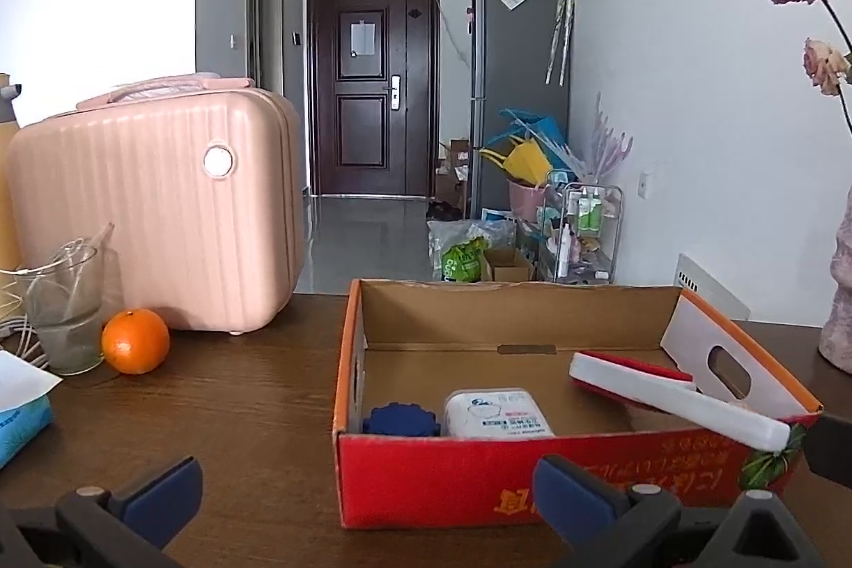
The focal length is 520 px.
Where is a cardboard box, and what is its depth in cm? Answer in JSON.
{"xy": [501, 265], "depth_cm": 235.2}
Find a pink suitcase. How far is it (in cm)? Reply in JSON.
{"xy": [188, 164], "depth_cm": 42.3}
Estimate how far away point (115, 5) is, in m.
2.185
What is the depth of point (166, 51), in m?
2.303
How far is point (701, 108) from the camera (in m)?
1.171
